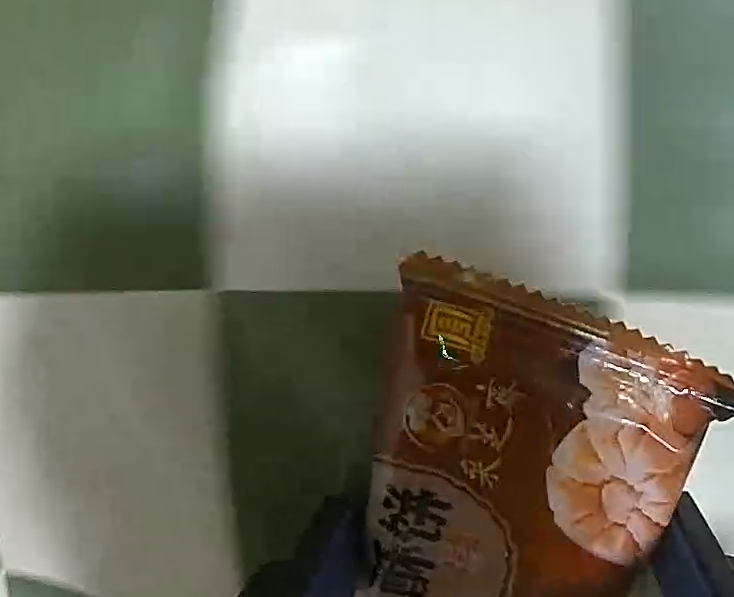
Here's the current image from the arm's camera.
What depth would a depth sensor at the camera report for the spot at column 692, row 226? Reply in plain English.

98 mm from the camera.

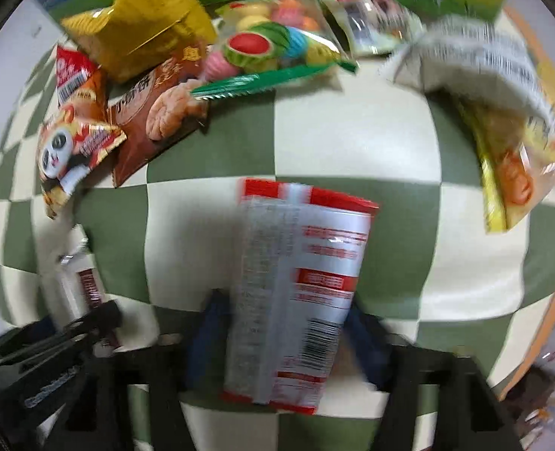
What depth would a depth sensor at the camera report for the spot at column 217, row 160? Reply in plain English.

113 mm from the camera.

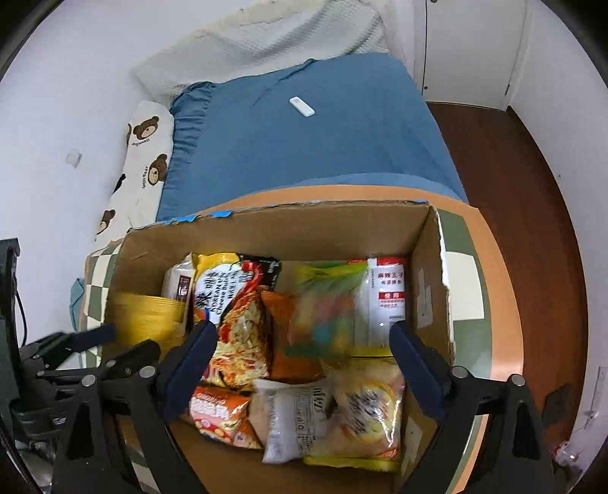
What depth would a depth sensor at the camera report for the spot at column 366, row 167? Reply in plain English.

682 mm from the camera.

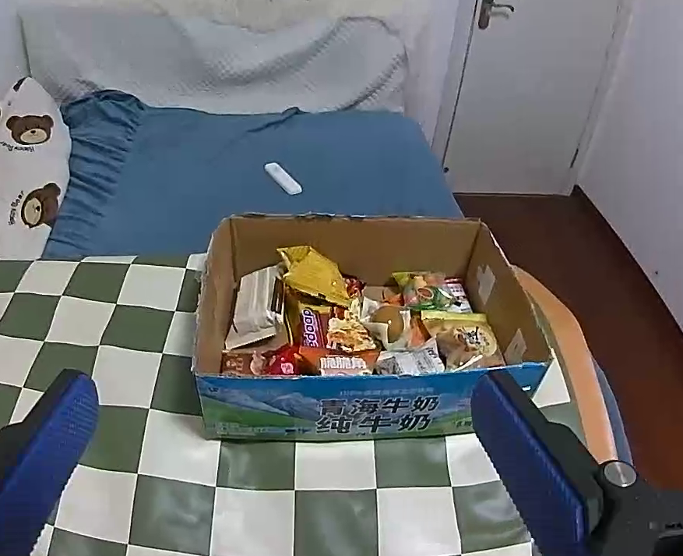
What depth would a depth sensor at the camera report for the spot at column 99, row 33? Reply in plain English.

1387 mm from the camera.

